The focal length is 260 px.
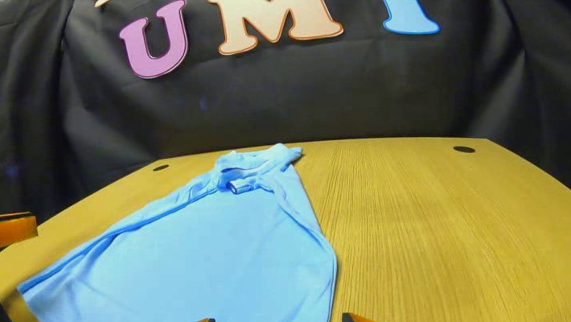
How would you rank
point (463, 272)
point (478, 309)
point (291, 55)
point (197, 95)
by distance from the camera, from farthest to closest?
point (197, 95) → point (291, 55) → point (463, 272) → point (478, 309)

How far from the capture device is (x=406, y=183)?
0.347 metres

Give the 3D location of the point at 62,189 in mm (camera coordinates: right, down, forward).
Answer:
(-919, 70, 761)

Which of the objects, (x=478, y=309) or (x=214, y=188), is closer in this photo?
(x=478, y=309)

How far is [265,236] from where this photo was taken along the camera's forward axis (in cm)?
26.2

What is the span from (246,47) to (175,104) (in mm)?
304

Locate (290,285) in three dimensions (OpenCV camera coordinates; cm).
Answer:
(0.5, 11.0, 18.0)

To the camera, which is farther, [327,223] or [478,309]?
[327,223]

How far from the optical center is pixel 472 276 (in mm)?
142

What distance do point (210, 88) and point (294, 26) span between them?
330mm

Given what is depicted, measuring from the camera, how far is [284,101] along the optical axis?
2.367ft

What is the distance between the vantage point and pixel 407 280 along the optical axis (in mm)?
159

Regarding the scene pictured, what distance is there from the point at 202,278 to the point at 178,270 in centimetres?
3.3

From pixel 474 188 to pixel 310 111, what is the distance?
504 millimetres

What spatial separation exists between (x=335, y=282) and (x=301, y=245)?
0.219 ft

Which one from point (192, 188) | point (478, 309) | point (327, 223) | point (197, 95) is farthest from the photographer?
point (197, 95)

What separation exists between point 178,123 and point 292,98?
0.382 meters

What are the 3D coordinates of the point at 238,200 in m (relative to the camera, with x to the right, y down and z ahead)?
(-0.071, 0.065, 0.377)

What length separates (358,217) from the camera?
0.881ft

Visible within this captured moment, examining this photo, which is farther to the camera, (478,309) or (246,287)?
(246,287)

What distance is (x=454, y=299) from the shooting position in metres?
0.126

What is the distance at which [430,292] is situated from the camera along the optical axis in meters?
0.140

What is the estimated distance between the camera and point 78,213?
17.44 inches
